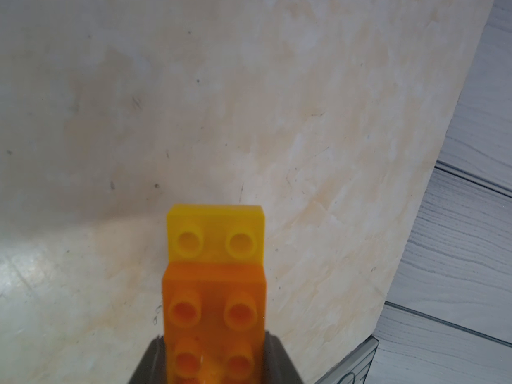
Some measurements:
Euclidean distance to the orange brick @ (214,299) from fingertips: 2.4 centimetres.
